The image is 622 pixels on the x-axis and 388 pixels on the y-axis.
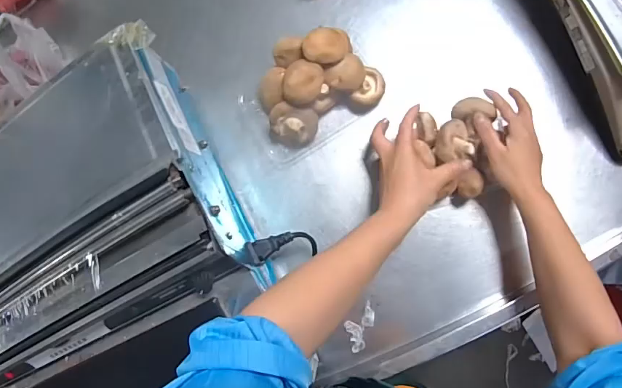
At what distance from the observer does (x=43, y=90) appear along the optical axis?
457 mm

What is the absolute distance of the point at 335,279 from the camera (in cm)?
39.7

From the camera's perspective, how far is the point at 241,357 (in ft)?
1.015

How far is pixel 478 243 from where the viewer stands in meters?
0.547

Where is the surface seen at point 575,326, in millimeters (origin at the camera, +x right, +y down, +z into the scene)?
(263, 129, 375)

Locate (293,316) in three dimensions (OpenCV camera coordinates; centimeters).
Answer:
(-1.5, 10.4, 36.9)

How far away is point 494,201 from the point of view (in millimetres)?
558

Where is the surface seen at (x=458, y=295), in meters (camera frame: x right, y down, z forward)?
(0.187, 0.128, 0.539)

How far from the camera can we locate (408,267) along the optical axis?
54.9 centimetres

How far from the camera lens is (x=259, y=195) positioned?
0.590 m

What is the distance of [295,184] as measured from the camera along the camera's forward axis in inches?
22.89

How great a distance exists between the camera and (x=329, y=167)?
1.889 ft
